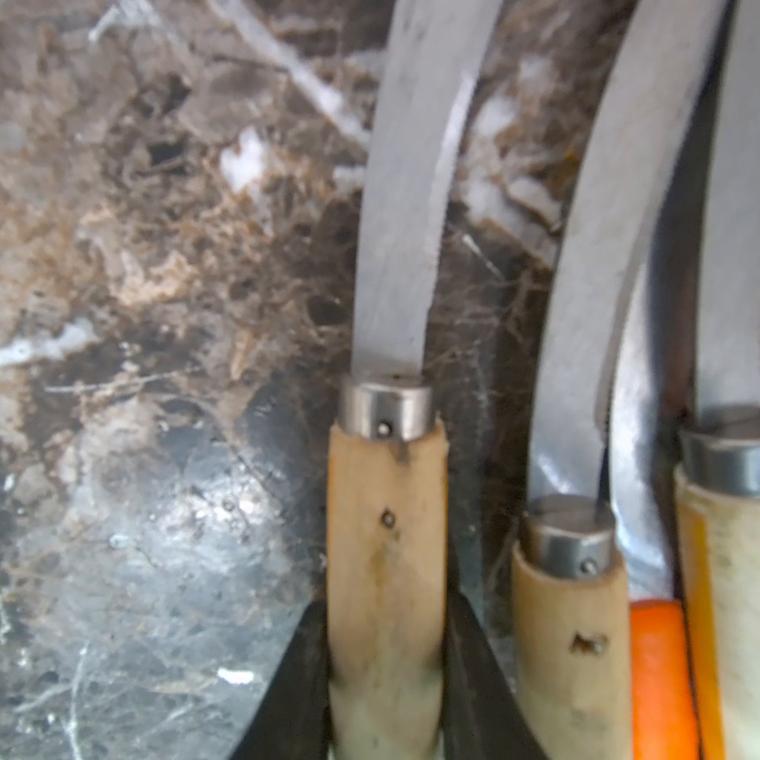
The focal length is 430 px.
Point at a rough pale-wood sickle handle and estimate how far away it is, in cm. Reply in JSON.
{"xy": [387, 520], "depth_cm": 6.6}
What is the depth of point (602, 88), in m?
0.07
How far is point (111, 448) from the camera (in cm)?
8.5
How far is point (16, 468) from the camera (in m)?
0.09
